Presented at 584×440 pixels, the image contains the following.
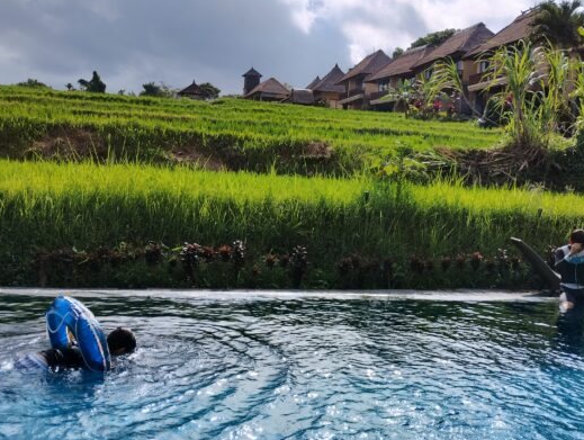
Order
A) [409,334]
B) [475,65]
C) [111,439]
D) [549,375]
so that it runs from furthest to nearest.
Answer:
[475,65]
[409,334]
[549,375]
[111,439]

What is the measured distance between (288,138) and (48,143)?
6606 millimetres

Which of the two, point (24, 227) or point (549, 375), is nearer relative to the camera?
point (549, 375)

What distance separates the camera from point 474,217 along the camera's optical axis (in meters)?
10.0

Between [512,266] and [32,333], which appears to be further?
[512,266]

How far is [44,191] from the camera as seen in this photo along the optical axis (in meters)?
9.23

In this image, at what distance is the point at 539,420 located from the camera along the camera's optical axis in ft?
15.0

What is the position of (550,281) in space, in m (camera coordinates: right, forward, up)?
(3.91, 8.69, -0.93)

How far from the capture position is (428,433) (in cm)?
429

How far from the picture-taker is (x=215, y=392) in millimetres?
4888

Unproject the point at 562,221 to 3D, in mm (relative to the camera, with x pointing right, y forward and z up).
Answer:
(4949, 10494, -22)

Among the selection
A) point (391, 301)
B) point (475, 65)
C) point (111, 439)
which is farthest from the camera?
point (475, 65)

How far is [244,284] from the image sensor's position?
28.0 ft

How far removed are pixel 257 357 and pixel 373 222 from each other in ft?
14.6

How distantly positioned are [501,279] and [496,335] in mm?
3033

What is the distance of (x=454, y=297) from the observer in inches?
323

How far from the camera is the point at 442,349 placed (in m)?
5.97

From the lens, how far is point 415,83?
30880 millimetres

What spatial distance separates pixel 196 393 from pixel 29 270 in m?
4.59

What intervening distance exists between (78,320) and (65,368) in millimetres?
517

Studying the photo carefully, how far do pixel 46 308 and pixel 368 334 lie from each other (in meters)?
3.71

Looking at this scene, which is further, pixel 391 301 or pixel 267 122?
pixel 267 122

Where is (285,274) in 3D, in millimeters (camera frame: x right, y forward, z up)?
(-94, 8654, -790)
